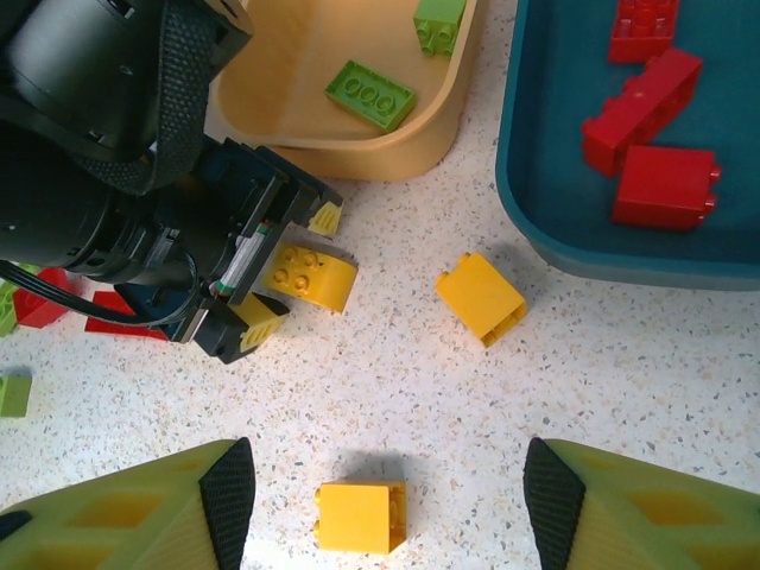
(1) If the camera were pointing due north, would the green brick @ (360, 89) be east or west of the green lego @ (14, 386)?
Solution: east
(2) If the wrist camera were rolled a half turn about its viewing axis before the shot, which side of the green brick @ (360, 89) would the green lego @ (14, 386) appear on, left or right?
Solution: right
